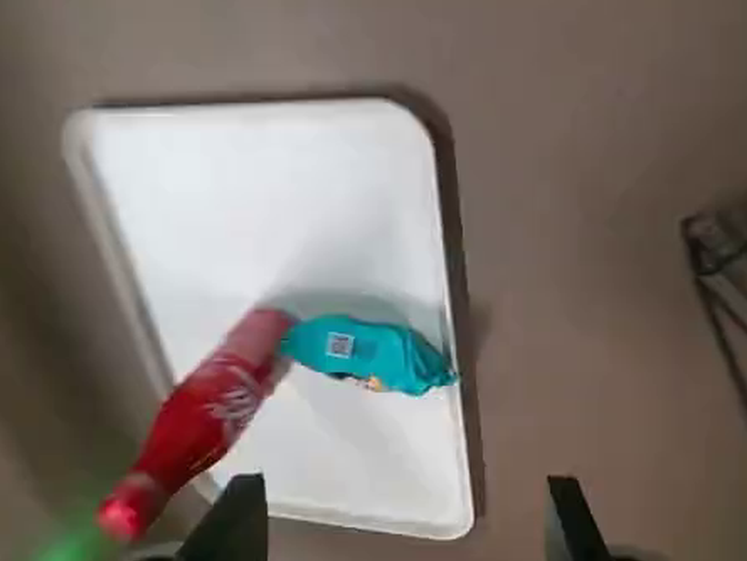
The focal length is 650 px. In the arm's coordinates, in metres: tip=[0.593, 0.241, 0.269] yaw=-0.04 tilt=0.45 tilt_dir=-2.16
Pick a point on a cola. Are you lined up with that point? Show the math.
Cola: pixel (194, 430)
Spot straight below the gripper: (540, 148)
Error right in the picture ≈ -0.183 m
Error up in the picture ≈ -0.146 m
Picture right, in the arm's axes = (cos(yaw), sin(yaw)) = (cos(-0.04), sin(-0.04)) = (0.999, -0.040)
Picture up, in the arm's axes = (-sin(yaw), cos(yaw)) = (0.040, 0.999)
Move = error right · picture right + error up · picture up = -0.183 · (0.999, -0.040) + (-0.146) · (0.040, 0.999) = (-0.189, -0.139) m
New position = tip + move = (0.593, 0.241) + (-0.189, -0.139) = (0.404, 0.102) m
Length of the move = √((-0.189)² + (-0.139)²) = 0.235 m
Lined up (within 0.02 m)? 0.235 ≥ 0.02, so no
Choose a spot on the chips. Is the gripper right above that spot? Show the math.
Chips: pixel (369, 352)
Spot straight below the gripper: (540, 148)
Error right in the picture ≈ -0.106 m
Error up in the picture ≈ -0.144 m
Picture right, in the arm's axes = (cos(yaw), sin(yaw)) = (cos(-0.04), sin(-0.04)) = (0.999, -0.040)
Picture up, in the arm's axes = (-sin(yaw), cos(yaw)) = (0.040, 0.999)
Move = error right · picture right + error up · picture up = -0.106 · (0.999, -0.040) + (-0.144) · (0.040, 0.999) = (-0.112, -0.140) m
New position = tip + move = (0.593, 0.241) + (-0.112, -0.140) = (0.481, 0.101) m
Length of the move = √((-0.112)² + (-0.140)²) = 0.179 m
Lined up (within 0.02 m)? 0.179 ≥ 0.02, so no
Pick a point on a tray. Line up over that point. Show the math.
Tray: pixel (264, 197)
Spot straight below the gripper: (540, 148)
Error right in the picture ≈ -0.186 m
Error up in the picture ≈ -0.048 m
Picture right, in the arm's axes = (cos(yaw), sin(yaw)) = (cos(-0.04), sin(-0.04)) = (0.999, -0.040)
Picture up, in the arm's axes = (-sin(yaw), cos(yaw)) = (0.040, 0.999)
Move = error right · picture right + error up · picture up = -0.186 · (0.999, -0.040) + (-0.048) · (0.040, 0.999) = (-0.188, -0.041) m
New position = tip + move = (0.593, 0.241) + (-0.188, -0.041) = (0.405, 0.200) m
Length of the move = √((-0.188)² + (-0.041)²) = 0.192 m
Lined up to begin with (within 0.02 m)? 0.192 ≥ 0.02, so no
